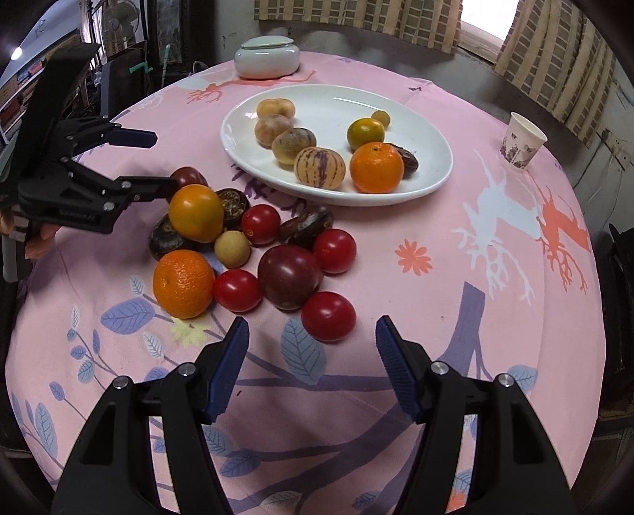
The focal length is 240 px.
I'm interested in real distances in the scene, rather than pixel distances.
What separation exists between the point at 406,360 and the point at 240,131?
269mm

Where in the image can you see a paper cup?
(522,142)

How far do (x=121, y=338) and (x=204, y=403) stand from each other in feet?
0.43

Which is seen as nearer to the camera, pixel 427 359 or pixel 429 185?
pixel 427 359

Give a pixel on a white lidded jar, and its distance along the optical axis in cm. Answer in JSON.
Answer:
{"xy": [266, 56], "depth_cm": 34.2}

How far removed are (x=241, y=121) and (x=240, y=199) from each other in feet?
0.44

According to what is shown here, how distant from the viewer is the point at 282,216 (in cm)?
19.9

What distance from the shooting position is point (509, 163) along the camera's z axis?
0.28m

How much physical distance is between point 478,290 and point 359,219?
121 mm

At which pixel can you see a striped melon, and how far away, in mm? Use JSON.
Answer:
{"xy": [320, 167], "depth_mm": 174}

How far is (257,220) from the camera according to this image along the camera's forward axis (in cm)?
16.8

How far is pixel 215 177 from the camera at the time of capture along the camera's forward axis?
8.74 inches

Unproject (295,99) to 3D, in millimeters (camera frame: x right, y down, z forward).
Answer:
(-26, -227, 293)

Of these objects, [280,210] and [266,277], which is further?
[280,210]

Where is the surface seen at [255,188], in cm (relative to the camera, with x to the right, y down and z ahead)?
(-5.4, -6.5, 21.5)

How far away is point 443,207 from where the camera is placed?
0.22 m

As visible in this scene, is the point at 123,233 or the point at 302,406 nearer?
the point at 302,406

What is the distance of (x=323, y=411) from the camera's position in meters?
0.13

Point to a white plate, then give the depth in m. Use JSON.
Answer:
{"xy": [432, 135], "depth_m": 0.252}

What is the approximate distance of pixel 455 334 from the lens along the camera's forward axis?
0.503ft

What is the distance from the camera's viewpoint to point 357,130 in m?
0.22
